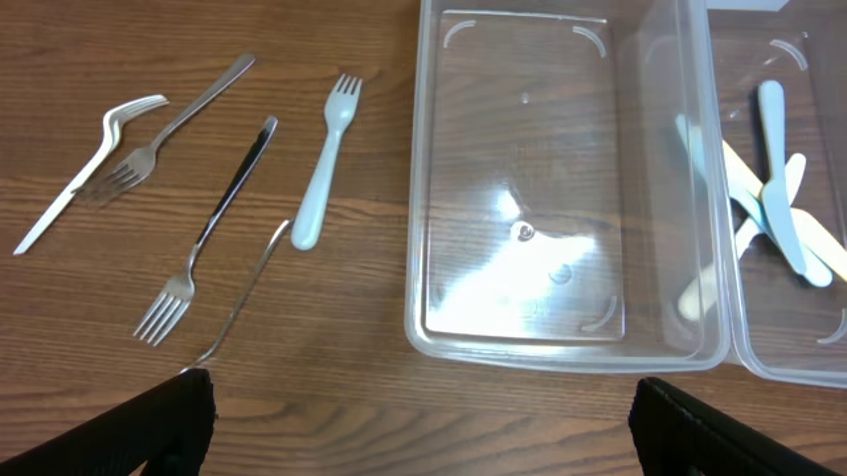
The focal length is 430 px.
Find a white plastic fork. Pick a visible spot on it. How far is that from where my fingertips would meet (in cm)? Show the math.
Where the fingertips would meet: pixel (421, 391), depth ≈ 9.5 cm
White plastic fork: pixel (339, 111), depth ≈ 36.6 cm
Forward = object depth - fingertip depth = 36.6 - 9.5 = 27.1 cm
Right of the fingertips ≈ -7.3 cm
Down from the fingertips ≈ -14.3 cm
Distance = sqrt(forward^2 + right^2 + down^2) = sqrt(27.1^2 + (-7.3)^2 + (-14.3)^2) = 31.5 cm
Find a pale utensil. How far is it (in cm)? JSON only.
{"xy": [130, 110], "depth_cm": 36.2}
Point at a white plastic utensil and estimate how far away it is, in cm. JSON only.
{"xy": [772, 94], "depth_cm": 37.0}
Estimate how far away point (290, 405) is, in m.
0.319
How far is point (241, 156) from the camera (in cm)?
36.1
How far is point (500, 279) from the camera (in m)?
0.344
